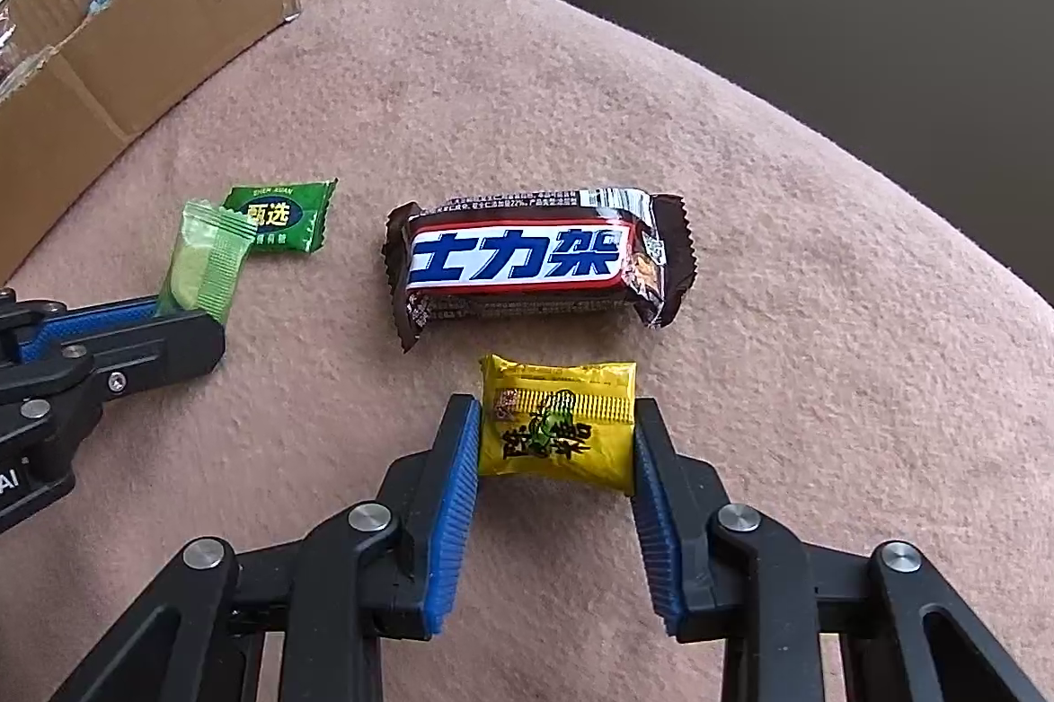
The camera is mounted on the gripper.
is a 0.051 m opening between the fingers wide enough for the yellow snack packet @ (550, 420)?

Yes

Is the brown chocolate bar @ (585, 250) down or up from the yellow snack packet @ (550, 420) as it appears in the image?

up

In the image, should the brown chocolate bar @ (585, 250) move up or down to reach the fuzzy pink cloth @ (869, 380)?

down

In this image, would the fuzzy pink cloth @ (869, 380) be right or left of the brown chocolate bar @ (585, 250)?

right

